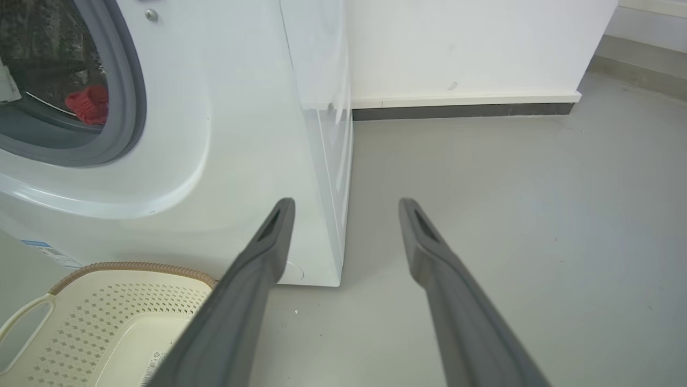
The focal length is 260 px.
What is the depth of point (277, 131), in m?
0.234
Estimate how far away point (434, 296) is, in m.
0.078
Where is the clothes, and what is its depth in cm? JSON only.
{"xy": [88, 104], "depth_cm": 33.6}
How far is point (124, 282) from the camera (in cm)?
43.2
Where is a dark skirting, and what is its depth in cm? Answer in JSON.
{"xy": [461, 110], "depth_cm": 83.6}
